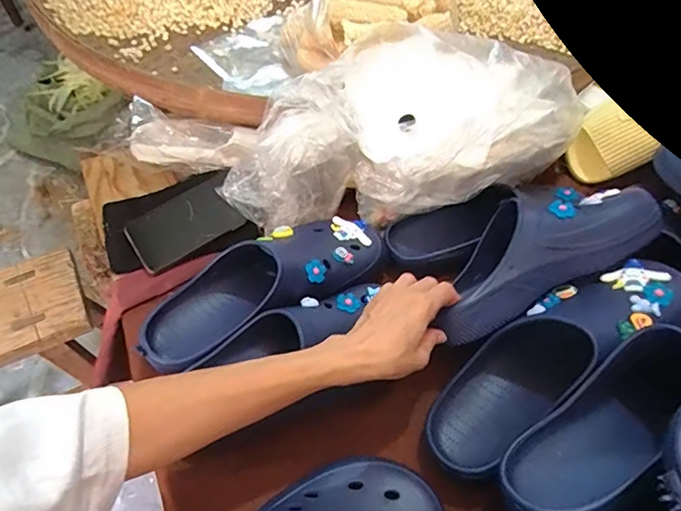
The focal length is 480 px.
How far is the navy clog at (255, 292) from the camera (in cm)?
53.7
